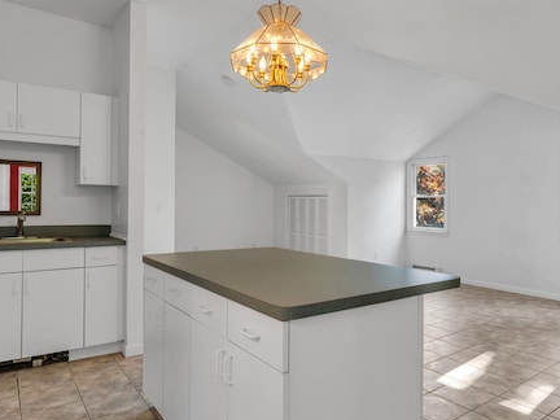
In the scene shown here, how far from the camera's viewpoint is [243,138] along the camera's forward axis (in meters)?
7.03

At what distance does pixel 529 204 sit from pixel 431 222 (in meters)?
1.80

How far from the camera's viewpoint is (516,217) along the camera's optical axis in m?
5.89

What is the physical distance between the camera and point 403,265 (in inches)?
300

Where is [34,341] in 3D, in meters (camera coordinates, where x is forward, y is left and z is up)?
(3.50, 1.84, -0.99)

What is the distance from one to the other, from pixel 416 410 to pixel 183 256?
1.55m

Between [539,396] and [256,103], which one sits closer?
[539,396]

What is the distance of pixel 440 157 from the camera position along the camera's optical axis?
6.98 m

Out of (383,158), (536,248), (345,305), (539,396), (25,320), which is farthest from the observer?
(383,158)

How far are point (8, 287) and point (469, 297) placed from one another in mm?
5127

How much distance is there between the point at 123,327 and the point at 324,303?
9.34 feet

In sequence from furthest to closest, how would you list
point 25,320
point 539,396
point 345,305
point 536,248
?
point 536,248, point 25,320, point 539,396, point 345,305

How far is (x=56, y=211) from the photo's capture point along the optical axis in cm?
412

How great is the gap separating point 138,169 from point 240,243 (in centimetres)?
475

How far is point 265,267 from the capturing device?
221 centimetres

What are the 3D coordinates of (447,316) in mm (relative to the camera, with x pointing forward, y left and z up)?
(4724, -1895, -1203)

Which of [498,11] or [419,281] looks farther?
[498,11]

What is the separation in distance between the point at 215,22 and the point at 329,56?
1250 mm

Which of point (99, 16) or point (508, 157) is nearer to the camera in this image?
point (99, 16)

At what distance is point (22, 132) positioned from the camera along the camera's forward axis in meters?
3.67

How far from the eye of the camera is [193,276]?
6.55ft

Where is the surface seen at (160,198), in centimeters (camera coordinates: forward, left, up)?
(524, 138, 13)

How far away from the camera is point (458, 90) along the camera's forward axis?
578 cm
